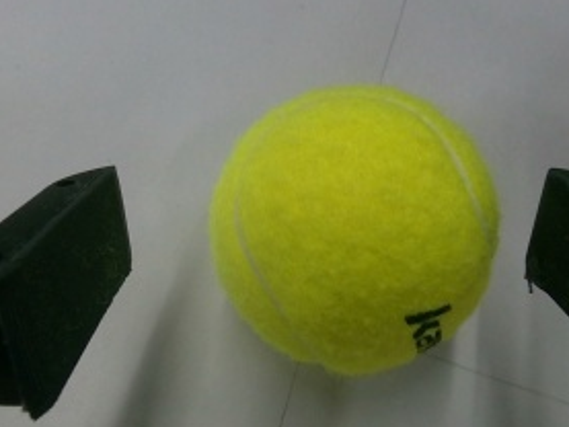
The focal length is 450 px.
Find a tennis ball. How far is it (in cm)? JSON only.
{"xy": [356, 212], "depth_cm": 7.8}
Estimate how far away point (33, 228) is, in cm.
6.7
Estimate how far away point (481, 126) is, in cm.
18.2
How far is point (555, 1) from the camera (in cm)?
23.6
